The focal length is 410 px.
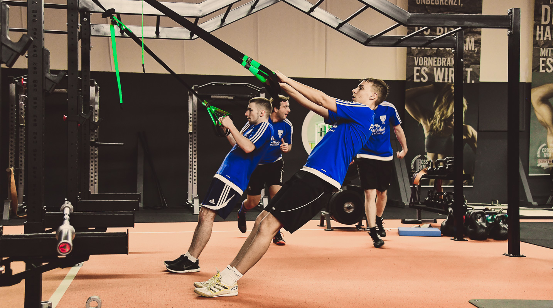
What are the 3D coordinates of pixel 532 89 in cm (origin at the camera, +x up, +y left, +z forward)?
(129, -510, 815)

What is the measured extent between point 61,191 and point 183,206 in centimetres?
202

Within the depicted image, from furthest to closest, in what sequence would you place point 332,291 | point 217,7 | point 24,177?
point 24,177
point 217,7
point 332,291

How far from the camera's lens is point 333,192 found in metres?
2.43

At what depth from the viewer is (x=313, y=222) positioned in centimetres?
587

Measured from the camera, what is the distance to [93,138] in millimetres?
5797

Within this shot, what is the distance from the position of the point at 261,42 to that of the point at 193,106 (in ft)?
6.28

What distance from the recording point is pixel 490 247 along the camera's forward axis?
4.04 metres

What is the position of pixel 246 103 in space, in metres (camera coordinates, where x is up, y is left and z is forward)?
(0.91, 0.55, 7.38)

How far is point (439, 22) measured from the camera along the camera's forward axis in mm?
3664

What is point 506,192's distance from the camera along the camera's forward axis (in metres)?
8.30

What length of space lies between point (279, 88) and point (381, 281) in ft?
5.11

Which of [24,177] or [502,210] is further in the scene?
[24,177]

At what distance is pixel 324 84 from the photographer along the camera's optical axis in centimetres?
780

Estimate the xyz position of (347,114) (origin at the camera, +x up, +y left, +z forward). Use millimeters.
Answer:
(231, -413, 2389)

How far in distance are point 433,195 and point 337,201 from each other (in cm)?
154

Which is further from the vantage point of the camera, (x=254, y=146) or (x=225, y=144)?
(x=225, y=144)

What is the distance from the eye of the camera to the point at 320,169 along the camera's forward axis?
235cm

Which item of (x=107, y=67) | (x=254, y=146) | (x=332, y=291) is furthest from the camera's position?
(x=107, y=67)

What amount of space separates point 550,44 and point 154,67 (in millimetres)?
7792

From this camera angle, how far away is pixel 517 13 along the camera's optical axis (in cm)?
361

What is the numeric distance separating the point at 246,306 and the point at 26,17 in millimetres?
6979

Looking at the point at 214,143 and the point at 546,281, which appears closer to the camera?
the point at 546,281
